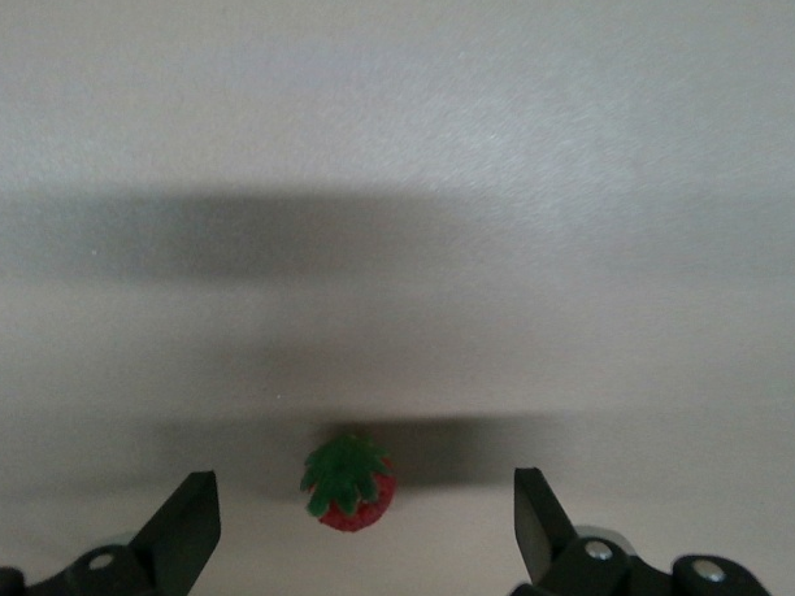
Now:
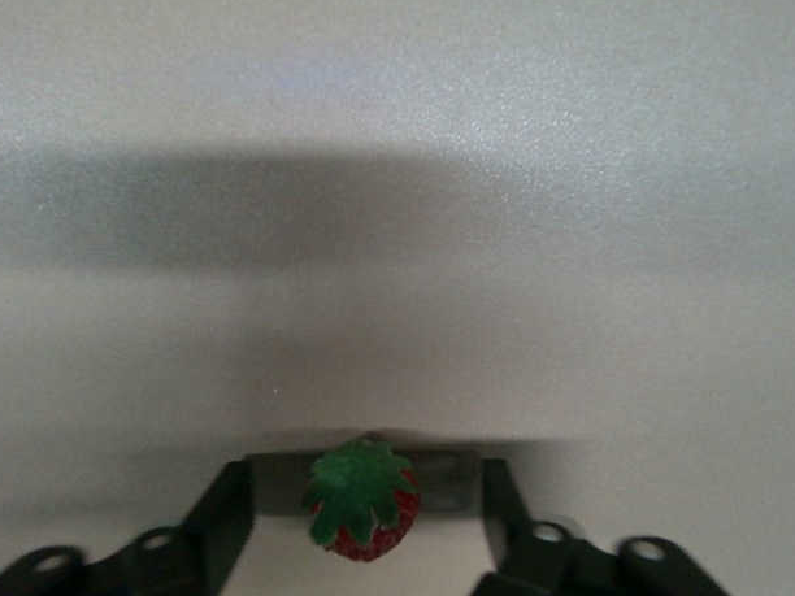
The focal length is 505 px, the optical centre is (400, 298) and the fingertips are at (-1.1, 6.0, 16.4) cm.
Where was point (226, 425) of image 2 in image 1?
[242, 411]
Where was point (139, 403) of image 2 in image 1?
[166, 395]
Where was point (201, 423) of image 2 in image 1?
[220, 410]
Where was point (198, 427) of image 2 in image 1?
[217, 413]
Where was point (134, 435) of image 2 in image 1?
[161, 422]
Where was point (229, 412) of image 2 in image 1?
[244, 400]
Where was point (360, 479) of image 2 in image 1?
[346, 464]
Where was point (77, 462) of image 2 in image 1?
[111, 446]
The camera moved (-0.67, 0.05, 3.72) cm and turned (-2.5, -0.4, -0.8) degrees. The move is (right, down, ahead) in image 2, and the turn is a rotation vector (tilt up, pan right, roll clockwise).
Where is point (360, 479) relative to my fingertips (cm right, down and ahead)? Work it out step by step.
In image 1: (346, 464)
Lens distortion: small
Corrected for the turn = (346, 464) rotated by (2.5, 0.4, 0.8) degrees = (348, 439)
Disparity in y = 439 - 479 = -40 px
Pixels from centre = 439 - 298 = 141 px
Depth = (focal length × move down - pixels from centre × move ahead) / disparity = (505 × 0.05 - 141 × 3.72) / (-40) = (25.25 - 524.52) / (-40) = -499.27 / (-40) = 12.5 cm
Right of the camera = (x - centre x) × depth / focal length = (360 - 400) × 12.5 / 505 = -1.0 cm
Down from the camera = (y - centre y) × depth / focal length = (479 - 298) × 12.5 / 505 = 4.5 cm
Offset = (right, down, depth) - fingertips = (-1.0, 4.5, 12.5) - (-1.1, 6.0, 16.4) = (0.1, -1.5, -3.9) cm
Would the fingertips close on that exact spot? no
